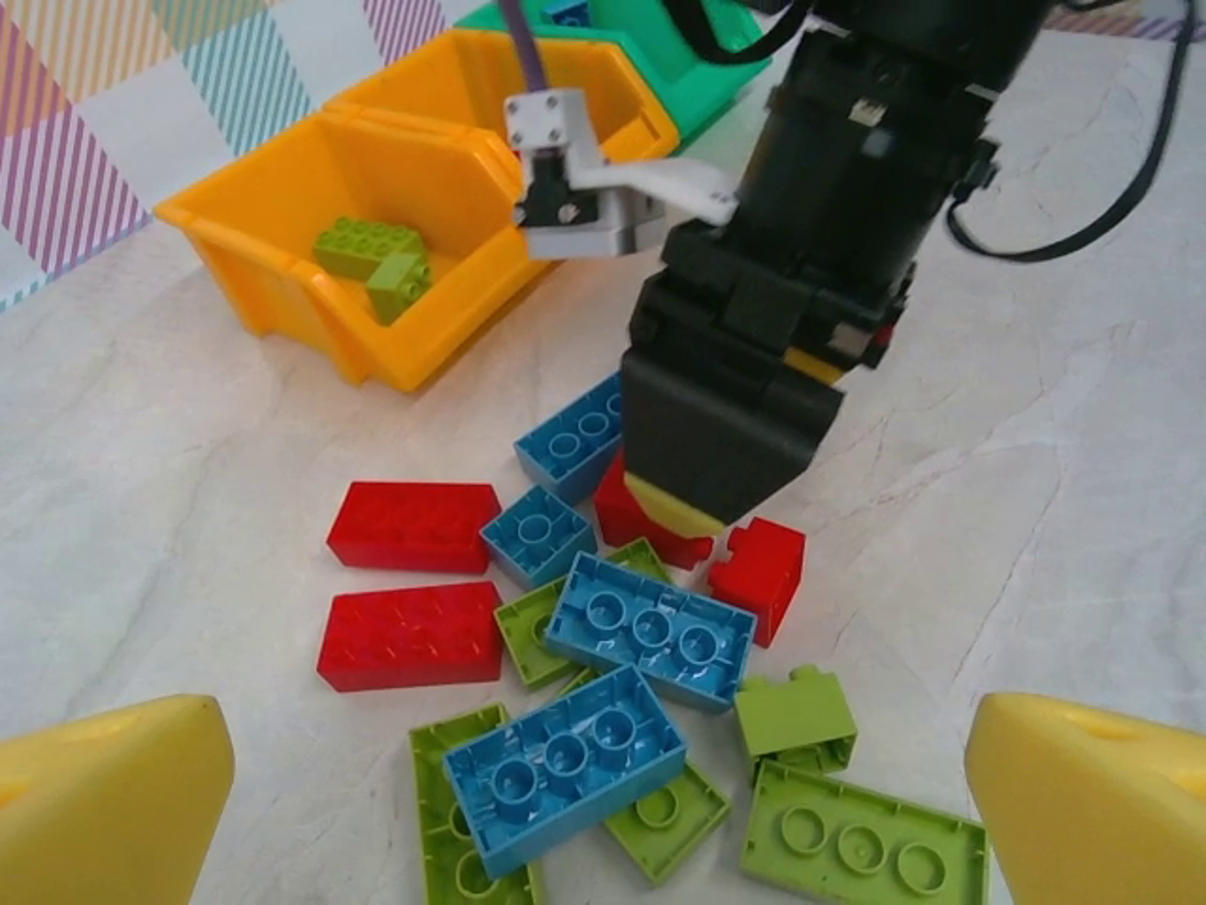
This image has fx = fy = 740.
### Suppose I rotate this shot 90° counterclockwise to make it portrait. Will the red lego located at (391, 526) sit higher or lower in the frame than the small lime green brick located at (798, 721)?
Lower.

### With zero at the image's left edge, would a horizontal ruler reading at the small lime green brick located at (798, 721) exceed one at the long blue brick located at (568, 453)?
Yes.

